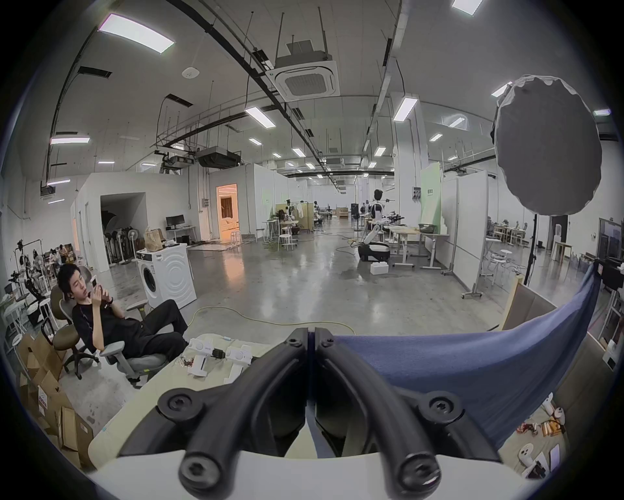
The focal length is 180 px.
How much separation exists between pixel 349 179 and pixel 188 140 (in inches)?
249.48

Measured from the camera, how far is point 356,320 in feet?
6.274

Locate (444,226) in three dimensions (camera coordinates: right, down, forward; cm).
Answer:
(256.4, -46.7, 295.3)

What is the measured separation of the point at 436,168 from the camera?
2.869 meters

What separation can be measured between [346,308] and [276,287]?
1189 mm

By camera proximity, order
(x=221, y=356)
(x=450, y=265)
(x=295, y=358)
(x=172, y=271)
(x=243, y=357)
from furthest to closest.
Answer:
1. (x=450, y=265)
2. (x=172, y=271)
3. (x=221, y=356)
4. (x=243, y=357)
5. (x=295, y=358)

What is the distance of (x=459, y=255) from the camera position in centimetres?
257.9

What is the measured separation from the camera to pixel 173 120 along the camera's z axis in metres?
3.700

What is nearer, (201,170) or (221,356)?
(221,356)

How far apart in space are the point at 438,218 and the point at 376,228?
134.3 centimetres

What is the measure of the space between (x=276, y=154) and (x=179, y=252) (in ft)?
21.797

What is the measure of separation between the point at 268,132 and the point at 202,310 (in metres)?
6.369

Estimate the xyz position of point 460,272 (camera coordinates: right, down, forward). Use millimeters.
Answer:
(2548, 365, 2485)

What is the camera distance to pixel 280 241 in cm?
578.2

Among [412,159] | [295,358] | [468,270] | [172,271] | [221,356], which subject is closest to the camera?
[295,358]

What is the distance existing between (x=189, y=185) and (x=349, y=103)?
6629 mm

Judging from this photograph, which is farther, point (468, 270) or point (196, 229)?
point (196, 229)

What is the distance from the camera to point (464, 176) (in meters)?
2.188

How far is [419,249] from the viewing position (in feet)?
13.318

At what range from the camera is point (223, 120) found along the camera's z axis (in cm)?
364.6

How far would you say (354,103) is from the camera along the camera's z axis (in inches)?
185.77

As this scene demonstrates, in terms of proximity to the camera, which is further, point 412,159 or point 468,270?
point 412,159

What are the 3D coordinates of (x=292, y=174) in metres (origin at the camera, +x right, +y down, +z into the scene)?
(-0.791, -3.038, 6.970)
